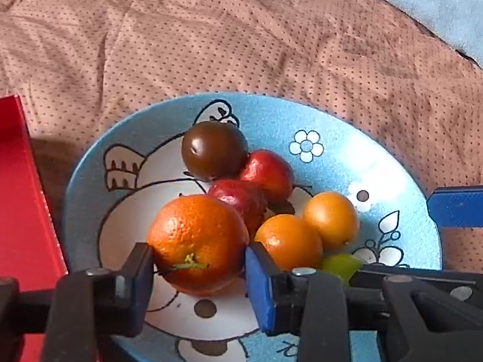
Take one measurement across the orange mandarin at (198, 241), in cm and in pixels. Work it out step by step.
Physical size ~ 3.6 cm
Edge pixels: (169, 201), (228, 281)
Size in the image = sqrt((228 - 169)**2 + (281 - 201)**2) = 99 px
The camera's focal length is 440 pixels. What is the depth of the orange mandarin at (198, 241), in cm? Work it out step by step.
Distance = focal length * physical size / size in the image = 440 * 3.6 / 99 = 16.0 cm
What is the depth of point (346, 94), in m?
0.33
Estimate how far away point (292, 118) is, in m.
0.30
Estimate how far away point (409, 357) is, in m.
0.06
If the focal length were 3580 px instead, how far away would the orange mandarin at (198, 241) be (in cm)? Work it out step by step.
Distance = focal length * physical size / size in the image = 3580 * 3.6 / 99 = 130.2 cm
